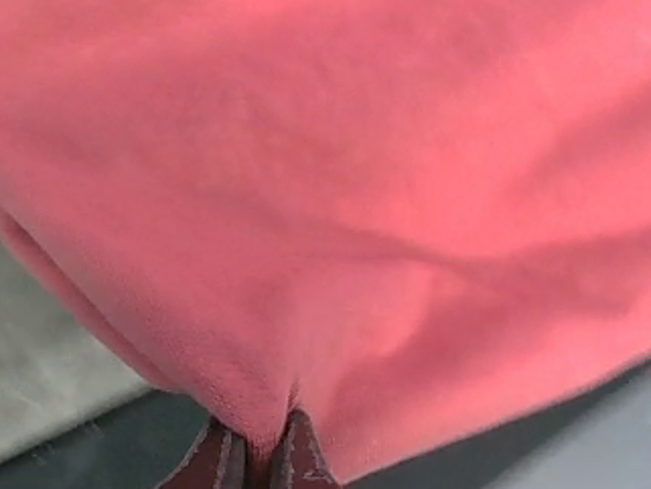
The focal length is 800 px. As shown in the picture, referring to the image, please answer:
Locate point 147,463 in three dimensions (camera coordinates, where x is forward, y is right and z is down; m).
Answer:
(0.245, -0.057, 0.070)

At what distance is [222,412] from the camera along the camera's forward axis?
136 mm

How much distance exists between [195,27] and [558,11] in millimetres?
96

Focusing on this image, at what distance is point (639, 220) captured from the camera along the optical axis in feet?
0.637

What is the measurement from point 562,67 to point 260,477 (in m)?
0.143

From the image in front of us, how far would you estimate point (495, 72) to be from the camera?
0.676 feet

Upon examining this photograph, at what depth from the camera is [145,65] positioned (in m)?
0.173

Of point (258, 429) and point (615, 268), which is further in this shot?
point (615, 268)

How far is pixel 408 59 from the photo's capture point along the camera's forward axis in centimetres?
20.3

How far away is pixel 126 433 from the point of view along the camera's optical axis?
239mm

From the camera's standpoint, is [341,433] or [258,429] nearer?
[258,429]

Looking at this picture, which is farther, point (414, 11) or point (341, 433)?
point (414, 11)

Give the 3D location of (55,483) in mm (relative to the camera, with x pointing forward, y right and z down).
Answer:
(229, -81, 71)

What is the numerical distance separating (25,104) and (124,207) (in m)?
0.030

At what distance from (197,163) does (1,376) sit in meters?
0.095

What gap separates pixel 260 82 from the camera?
18.7cm

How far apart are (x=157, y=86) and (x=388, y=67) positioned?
59 mm

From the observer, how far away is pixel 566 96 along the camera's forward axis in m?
0.204

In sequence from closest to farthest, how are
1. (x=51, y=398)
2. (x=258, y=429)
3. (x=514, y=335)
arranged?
1. (x=258, y=429)
2. (x=514, y=335)
3. (x=51, y=398)

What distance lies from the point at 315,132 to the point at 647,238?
8.3 centimetres

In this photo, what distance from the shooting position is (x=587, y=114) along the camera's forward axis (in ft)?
0.661

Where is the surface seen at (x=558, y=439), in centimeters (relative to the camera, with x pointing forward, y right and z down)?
(36.5, 10.9, 9.1)

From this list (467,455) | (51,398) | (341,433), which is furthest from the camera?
(467,455)
